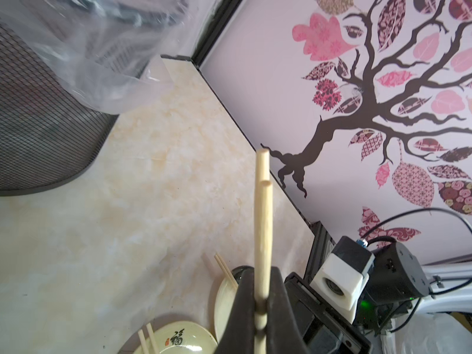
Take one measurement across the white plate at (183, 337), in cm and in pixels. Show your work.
True span ≈ 8.3 cm
Opposite edges: (155, 337), (213, 337)
Span in pixels = 213 - 155 = 58 px
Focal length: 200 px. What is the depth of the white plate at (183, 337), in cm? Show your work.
Distance from the camera = focal length × true span / span in pixels = 200 × 8.3 / 58 = 28.6 cm
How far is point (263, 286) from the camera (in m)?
0.074
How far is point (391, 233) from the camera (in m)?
0.659
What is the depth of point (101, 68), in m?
0.145
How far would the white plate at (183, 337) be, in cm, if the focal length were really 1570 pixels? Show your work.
Distance from the camera = focal length × true span / span in pixels = 1570 × 8.3 / 58 = 224.7 cm
